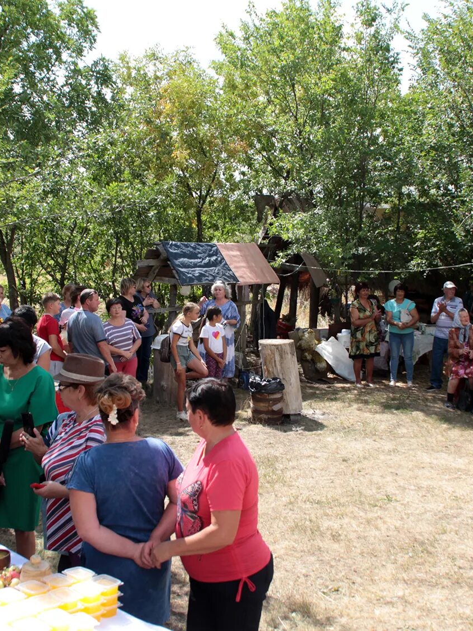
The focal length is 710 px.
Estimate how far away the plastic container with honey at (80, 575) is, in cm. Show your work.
Edges: (60, 573), (95, 575)
Actual span ≈ 13.4 cm
Span in the image = √((95 - 60)² + (575 - 573)²) = 35 px
Depth = focal length × actual span / span in the image = 710 × 13.4 / 35 = 271.8 cm
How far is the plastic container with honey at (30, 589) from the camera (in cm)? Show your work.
Edges: (18, 590), (48, 585)
Actual span ≈ 11.1 cm
Span in the image = √((48 - 18)² + (590 - 585)²) = 30 px
Depth = focal length × actual span / span in the image = 710 × 11.1 / 30 = 262.7 cm
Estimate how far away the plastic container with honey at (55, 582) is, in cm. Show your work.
Edges: (40, 580), (75, 582)
Actual span ≈ 13.5 cm
Span in the image = √((75 - 40)² + (582 - 580)²) = 35 px
Depth = focal length × actual span / span in the image = 710 × 13.5 / 35 = 273.9 cm
